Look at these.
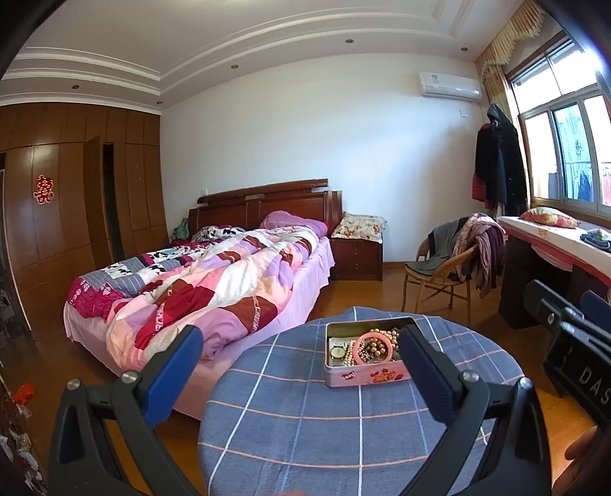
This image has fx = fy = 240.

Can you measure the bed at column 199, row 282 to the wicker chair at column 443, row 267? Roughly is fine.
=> 125cm
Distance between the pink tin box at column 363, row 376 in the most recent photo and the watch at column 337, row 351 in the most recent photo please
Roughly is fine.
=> 10cm
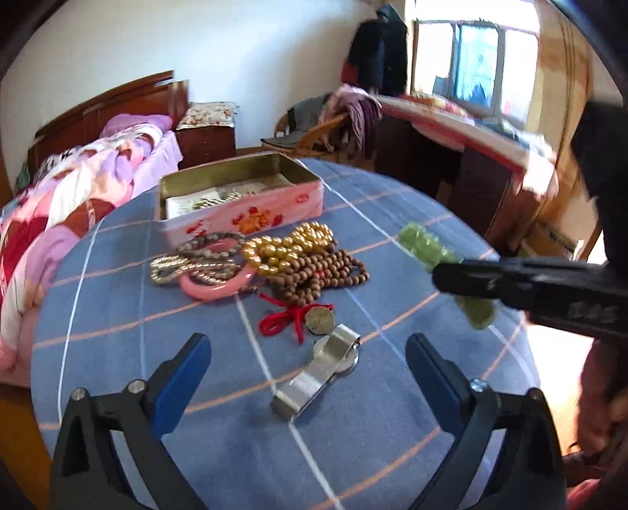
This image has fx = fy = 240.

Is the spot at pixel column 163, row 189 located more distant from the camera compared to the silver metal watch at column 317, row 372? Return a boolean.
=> true
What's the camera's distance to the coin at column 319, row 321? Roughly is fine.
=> 18cm
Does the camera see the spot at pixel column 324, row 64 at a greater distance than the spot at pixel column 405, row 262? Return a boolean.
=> true
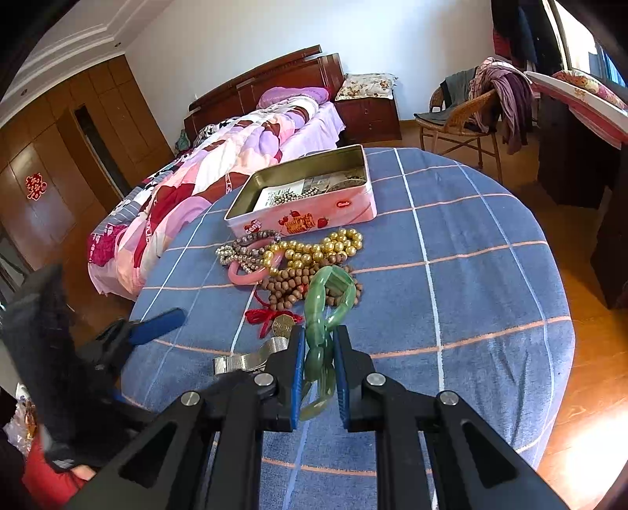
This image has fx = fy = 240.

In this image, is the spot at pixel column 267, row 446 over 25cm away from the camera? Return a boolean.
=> false
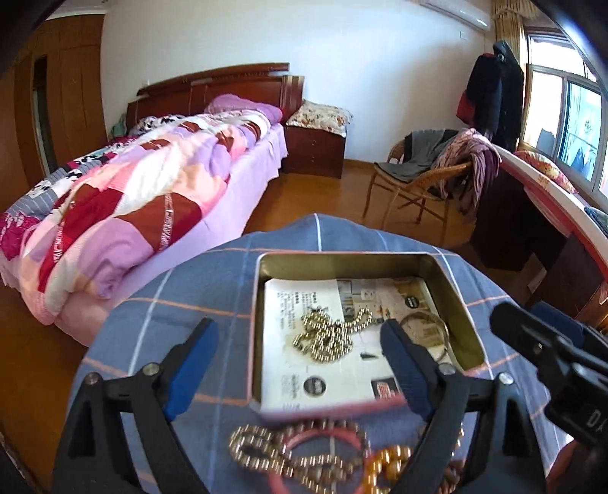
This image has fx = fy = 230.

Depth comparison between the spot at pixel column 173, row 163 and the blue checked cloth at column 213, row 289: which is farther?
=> the spot at pixel column 173, row 163
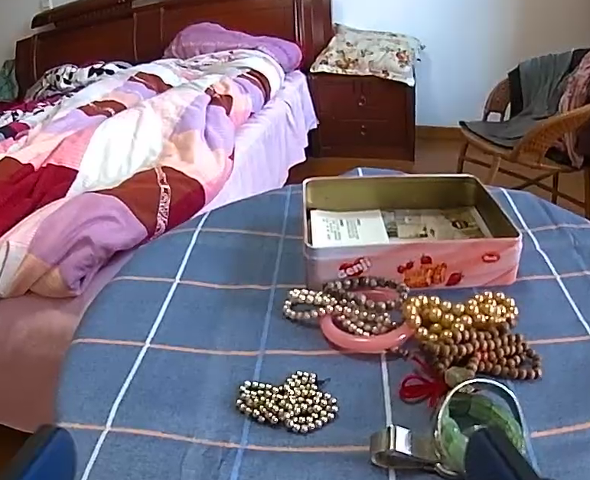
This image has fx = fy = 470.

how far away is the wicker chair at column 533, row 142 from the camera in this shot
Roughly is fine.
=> 117cm
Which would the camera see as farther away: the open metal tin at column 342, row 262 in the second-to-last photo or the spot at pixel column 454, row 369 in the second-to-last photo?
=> the open metal tin at column 342, row 262 in the second-to-last photo
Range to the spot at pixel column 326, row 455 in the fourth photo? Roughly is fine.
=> 12cm
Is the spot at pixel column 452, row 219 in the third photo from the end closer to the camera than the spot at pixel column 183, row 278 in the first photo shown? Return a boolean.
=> true
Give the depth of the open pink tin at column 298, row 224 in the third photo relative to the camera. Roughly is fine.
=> 30cm
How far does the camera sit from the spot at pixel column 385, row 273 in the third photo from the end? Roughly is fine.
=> 22cm
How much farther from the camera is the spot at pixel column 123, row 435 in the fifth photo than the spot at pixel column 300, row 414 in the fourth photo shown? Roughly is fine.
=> 14cm
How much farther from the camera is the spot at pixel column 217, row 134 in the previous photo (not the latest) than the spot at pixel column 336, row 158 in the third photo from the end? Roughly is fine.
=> 49cm
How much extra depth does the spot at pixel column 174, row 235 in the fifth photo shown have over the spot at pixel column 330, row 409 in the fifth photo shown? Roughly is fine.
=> 21cm
